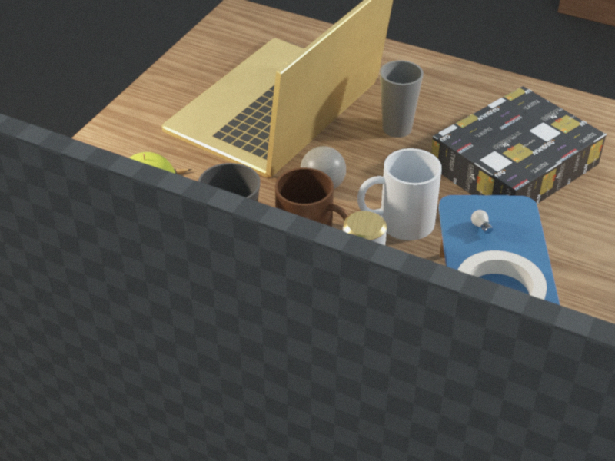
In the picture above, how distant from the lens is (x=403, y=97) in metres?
1.55

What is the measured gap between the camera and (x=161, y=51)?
2.93 m

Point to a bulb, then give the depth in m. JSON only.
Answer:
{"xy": [481, 221], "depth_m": 1.309}

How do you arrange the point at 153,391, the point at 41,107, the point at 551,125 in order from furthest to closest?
the point at 41,107
the point at 551,125
the point at 153,391

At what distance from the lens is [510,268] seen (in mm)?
1251

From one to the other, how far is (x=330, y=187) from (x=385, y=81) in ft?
0.81

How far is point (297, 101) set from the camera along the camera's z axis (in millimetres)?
1483

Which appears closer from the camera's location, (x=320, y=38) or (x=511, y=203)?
(x=511, y=203)

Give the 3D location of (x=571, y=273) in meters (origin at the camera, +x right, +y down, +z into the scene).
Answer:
(0.358, 0.059, 1.393)

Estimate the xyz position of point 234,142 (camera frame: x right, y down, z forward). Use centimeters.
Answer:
(-11.3, -13.5, 158.0)

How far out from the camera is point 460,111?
166.4cm

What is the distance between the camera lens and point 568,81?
2.83 metres

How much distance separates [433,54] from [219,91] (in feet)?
1.27

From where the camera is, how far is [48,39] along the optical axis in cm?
297.2

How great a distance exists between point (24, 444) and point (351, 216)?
47.6 cm

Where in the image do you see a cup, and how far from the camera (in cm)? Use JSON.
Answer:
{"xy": [399, 96], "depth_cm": 155.1}

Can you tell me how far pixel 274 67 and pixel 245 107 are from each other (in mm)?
125

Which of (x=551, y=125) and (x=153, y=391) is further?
(x=551, y=125)

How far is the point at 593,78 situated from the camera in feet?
9.32
